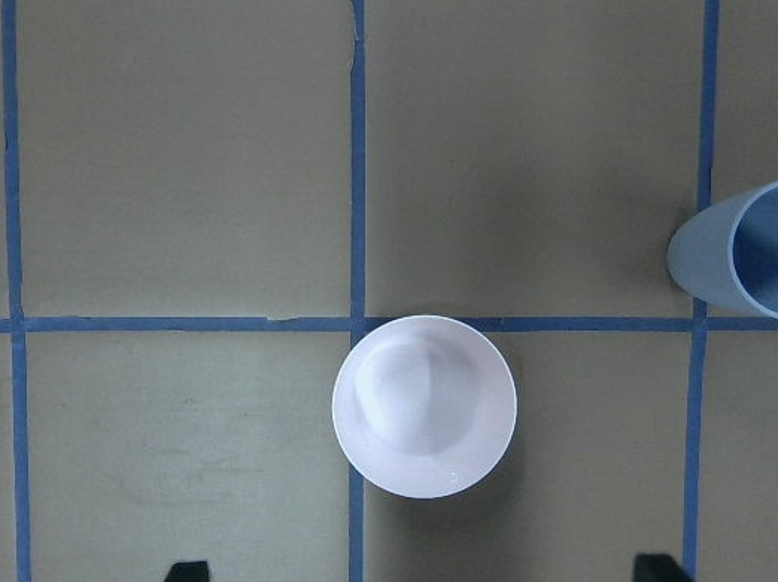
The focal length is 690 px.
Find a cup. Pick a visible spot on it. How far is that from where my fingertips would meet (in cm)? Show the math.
Where the fingertips would meet: at (416, 573), depth ~ 16.0 cm
Cup: at (757, 252), depth ~ 46.3 cm
Forward = object depth - fingertip depth = 46.3 - 16.0 = 30.3 cm
Right of the fingertips ~ 25.2 cm
Down from the fingertips ~ -10.7 cm
Total distance = sqrt(forward**2 + right**2 + down**2) = sqrt(30.3**2 + 25.2**2 + (-10.7)**2) = 40.8 cm
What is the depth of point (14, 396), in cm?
49.4
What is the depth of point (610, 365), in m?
0.490
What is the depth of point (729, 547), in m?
0.498
